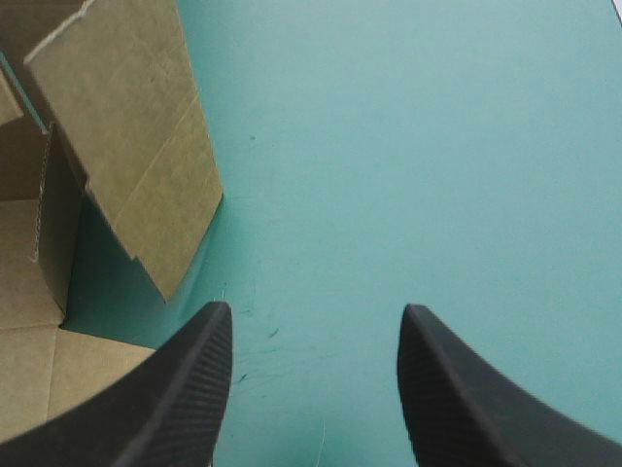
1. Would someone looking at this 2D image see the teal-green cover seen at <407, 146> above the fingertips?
yes
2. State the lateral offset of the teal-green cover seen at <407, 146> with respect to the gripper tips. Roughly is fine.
8 centimetres right
